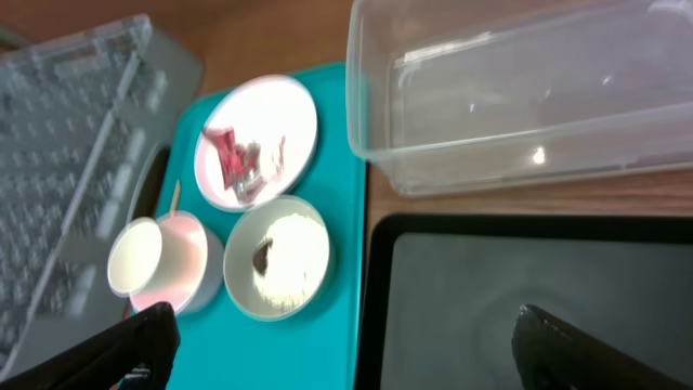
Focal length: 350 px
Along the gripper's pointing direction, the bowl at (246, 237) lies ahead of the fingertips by 25 cm.
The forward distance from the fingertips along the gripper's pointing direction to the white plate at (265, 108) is 41 cm.
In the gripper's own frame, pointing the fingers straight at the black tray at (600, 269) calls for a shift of 20 cm to the right and 10 cm down.
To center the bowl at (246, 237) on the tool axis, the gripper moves 11 cm to the left and 13 cm down.
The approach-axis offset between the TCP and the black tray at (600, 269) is 15 cm.
